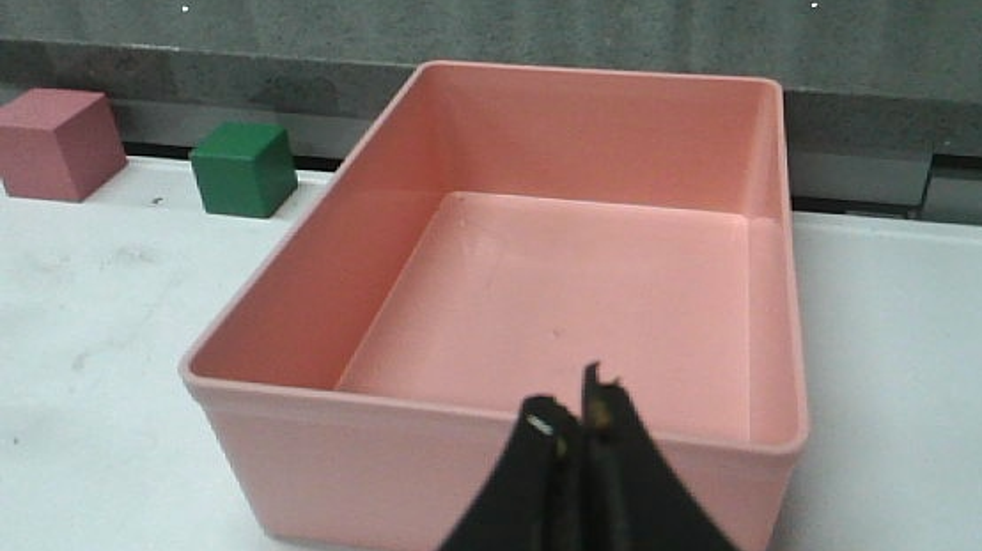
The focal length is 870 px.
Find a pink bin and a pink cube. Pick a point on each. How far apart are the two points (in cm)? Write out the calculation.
Pink bin: pixel (525, 224), depth ≈ 60.2 cm
Pink cube: pixel (61, 144), depth ≈ 61.5 cm
Difference across the image ≈ 32.9 cm
Depth difference = 61.5 - 60.2 = 1.3 cm
Straight-line distance = √(difference across the image² + depth difference²) = √(32.9² + 1.3²) = 32.9 cm
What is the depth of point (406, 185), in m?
0.556
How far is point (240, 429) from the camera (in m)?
0.347
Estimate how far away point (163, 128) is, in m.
0.679
